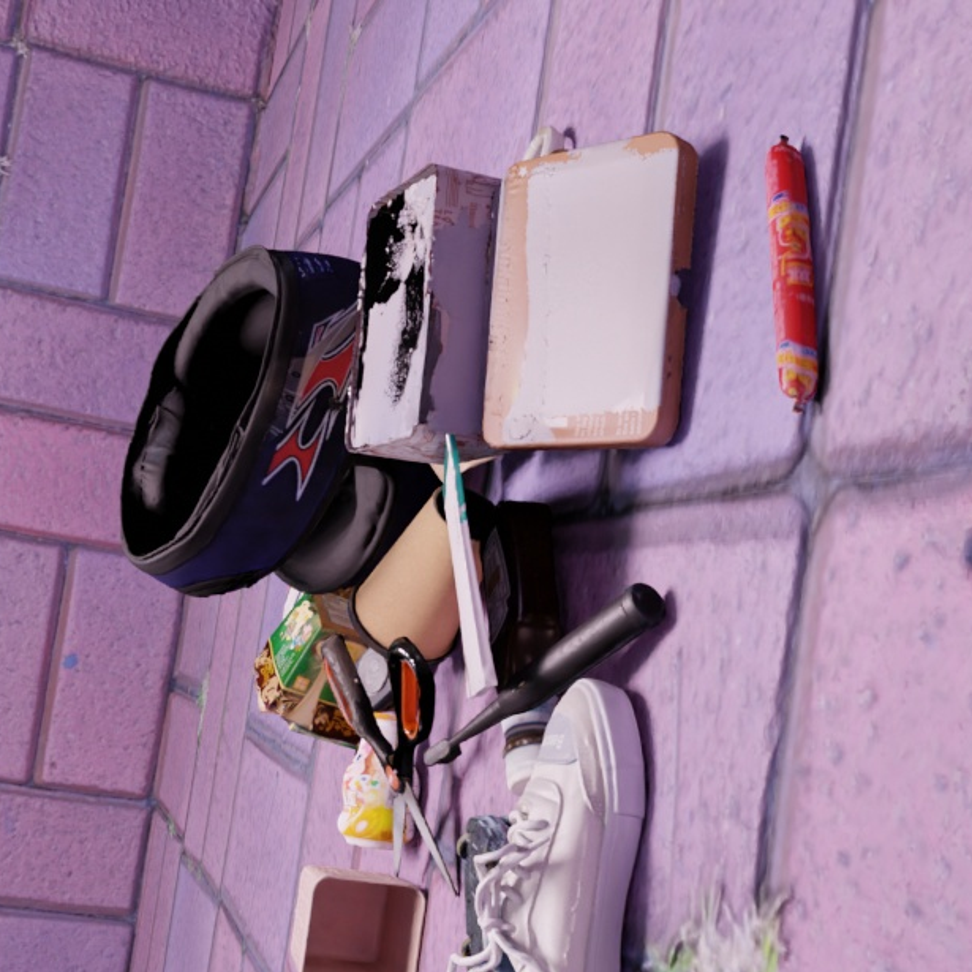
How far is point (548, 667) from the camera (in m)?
0.84
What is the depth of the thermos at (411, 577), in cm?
110.7
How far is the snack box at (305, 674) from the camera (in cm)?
136.3
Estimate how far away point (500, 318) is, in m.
0.84
